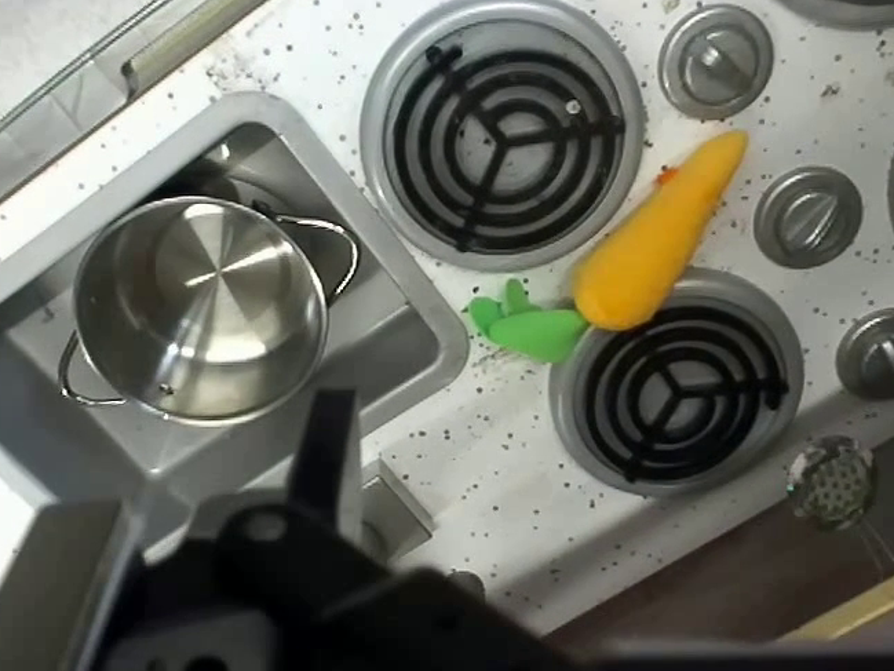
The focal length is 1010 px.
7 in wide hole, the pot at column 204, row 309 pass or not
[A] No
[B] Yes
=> [B]
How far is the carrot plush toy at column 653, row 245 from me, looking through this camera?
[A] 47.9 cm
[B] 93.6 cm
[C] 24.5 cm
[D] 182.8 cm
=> [A]
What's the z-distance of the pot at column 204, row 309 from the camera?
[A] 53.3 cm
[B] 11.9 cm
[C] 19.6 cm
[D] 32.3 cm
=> [A]
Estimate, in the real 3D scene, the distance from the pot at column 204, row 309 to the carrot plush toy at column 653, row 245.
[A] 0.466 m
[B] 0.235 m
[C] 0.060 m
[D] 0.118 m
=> [B]
